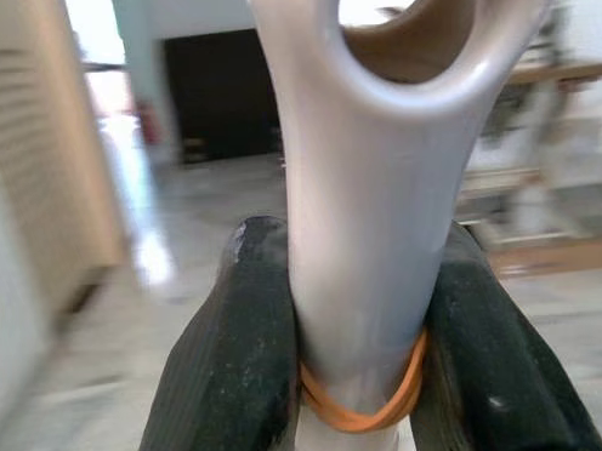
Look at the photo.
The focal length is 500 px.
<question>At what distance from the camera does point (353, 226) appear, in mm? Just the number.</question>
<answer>58</answer>
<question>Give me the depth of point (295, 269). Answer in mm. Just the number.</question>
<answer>67</answer>
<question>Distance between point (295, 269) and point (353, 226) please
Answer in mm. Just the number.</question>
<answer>12</answer>
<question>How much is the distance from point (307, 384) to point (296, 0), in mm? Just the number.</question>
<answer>54</answer>
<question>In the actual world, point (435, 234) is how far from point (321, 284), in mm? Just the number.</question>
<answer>16</answer>
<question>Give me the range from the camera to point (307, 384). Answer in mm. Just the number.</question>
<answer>75</answer>
